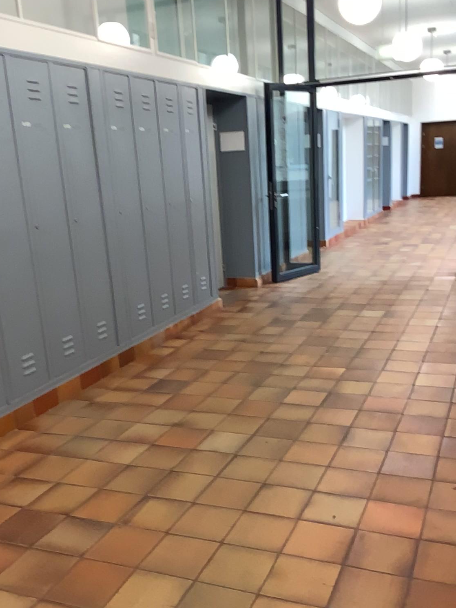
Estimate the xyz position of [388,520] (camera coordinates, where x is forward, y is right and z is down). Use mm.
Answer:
(2664, 669, 901)

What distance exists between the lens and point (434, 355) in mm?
4653

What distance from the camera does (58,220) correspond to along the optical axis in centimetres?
432

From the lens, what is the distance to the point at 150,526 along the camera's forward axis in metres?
2.74

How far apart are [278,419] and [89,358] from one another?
163 centimetres

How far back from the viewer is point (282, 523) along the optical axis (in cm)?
269

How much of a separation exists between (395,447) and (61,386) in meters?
2.30

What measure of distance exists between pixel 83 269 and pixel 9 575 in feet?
8.20

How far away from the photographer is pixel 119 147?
4.94m

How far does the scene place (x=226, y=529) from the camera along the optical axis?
2.67 m

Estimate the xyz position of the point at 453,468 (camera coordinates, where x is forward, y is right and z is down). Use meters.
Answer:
(3.07, 1.08, 0.79)

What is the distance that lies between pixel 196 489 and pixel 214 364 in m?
1.87

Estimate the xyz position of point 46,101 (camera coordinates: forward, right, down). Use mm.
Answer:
(4185, -1150, -1281)

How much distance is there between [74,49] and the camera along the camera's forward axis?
14.5ft

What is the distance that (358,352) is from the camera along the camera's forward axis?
487cm

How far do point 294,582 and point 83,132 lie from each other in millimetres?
3355

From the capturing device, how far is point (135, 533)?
8.84 feet

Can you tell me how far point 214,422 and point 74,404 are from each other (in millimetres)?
1009
